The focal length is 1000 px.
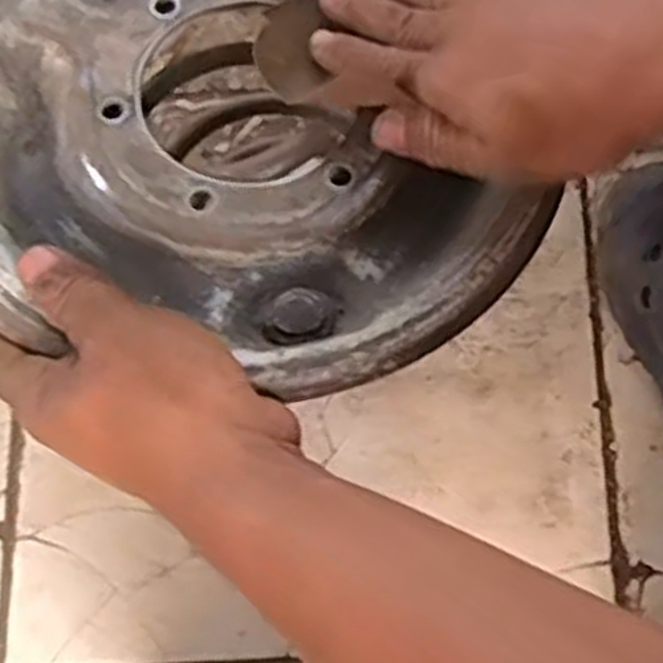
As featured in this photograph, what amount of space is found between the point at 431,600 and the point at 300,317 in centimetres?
14.2

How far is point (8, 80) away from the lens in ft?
1.45

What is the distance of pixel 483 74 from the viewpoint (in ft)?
1.19

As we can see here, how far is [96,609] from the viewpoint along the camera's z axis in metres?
0.71

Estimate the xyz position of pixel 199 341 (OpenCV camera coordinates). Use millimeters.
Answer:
(-44, 3, 351)

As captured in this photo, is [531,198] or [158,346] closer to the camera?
[158,346]

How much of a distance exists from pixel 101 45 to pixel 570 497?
42.5 cm

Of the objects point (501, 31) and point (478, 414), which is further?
point (478, 414)

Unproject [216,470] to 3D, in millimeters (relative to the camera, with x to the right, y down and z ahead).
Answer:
(-36, 44, 330)

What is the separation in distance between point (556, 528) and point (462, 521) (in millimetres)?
64

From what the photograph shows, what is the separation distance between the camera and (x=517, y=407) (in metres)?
0.69

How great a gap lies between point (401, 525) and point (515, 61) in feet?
0.56

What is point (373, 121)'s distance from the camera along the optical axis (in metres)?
0.41

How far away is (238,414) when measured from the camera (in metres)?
0.34

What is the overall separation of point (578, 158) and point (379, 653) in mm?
185

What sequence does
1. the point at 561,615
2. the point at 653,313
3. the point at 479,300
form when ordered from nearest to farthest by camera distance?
the point at 561,615 → the point at 479,300 → the point at 653,313

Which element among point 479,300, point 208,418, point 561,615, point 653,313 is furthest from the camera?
point 653,313

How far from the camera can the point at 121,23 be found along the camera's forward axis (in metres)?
0.44

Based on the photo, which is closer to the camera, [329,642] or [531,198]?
[329,642]

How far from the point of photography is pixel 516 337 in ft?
2.31

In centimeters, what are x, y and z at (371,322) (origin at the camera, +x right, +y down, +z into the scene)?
(1.6, -0.3, 38.5)

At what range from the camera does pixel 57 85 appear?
436 mm

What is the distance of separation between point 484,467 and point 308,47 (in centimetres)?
35.7
